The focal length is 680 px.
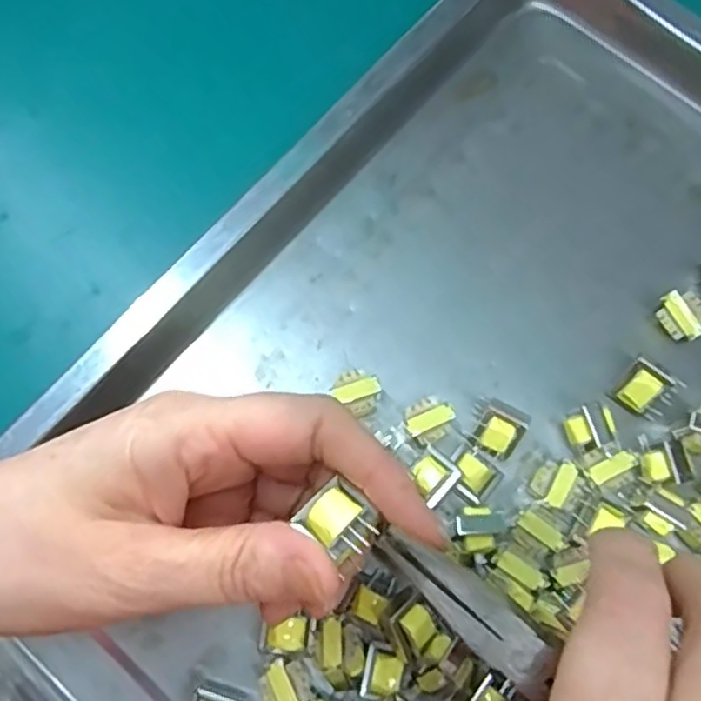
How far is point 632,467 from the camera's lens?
0.825 feet

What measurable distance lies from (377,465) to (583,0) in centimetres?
25.4

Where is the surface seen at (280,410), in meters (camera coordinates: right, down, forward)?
(-0.018, 0.016, 0.177)

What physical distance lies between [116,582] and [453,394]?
151mm

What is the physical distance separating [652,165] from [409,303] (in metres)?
0.123

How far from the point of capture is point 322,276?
0.285 metres

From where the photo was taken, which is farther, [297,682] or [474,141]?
[474,141]

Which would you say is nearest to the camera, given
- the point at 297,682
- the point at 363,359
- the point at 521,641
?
the point at 521,641

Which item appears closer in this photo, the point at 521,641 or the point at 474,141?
the point at 521,641

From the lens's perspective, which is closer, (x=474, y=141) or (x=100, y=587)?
(x=100, y=587)

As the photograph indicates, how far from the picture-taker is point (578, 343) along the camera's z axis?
279 mm

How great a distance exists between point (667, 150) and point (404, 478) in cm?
21.0

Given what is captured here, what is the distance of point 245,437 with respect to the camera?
0.571 ft

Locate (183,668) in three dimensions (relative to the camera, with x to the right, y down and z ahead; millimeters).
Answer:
(-61, 115, 246)

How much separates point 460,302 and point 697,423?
0.327 ft

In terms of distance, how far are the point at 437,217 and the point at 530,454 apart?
0.347ft

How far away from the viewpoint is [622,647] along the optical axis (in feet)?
0.489

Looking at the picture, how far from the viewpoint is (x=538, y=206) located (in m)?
0.293

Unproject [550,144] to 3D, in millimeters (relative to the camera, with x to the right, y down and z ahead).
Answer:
(88, -91, 300)

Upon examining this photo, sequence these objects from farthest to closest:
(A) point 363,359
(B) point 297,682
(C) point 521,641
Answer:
1. (A) point 363,359
2. (B) point 297,682
3. (C) point 521,641

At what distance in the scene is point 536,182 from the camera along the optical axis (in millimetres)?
296

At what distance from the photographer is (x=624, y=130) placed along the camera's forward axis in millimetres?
300

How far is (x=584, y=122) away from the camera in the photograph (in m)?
0.302
